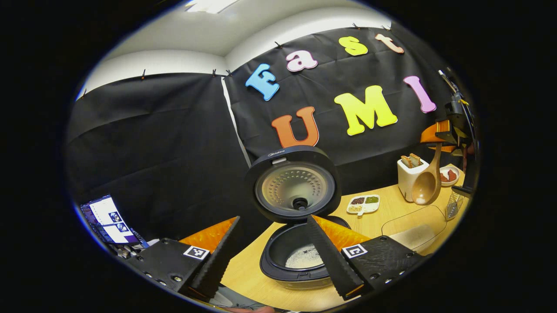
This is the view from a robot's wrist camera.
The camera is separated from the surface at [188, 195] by 739 mm.
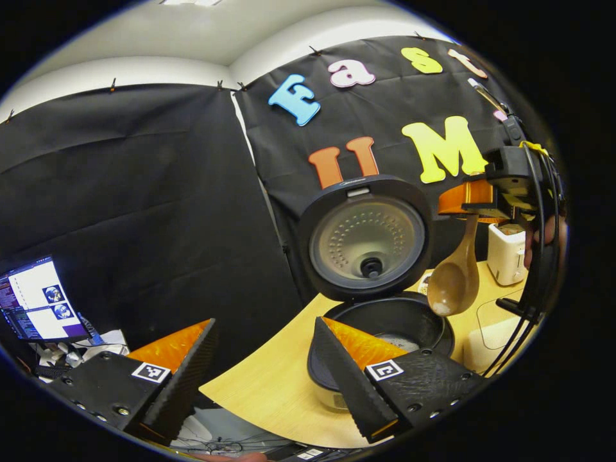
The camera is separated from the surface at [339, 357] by 92 mm.
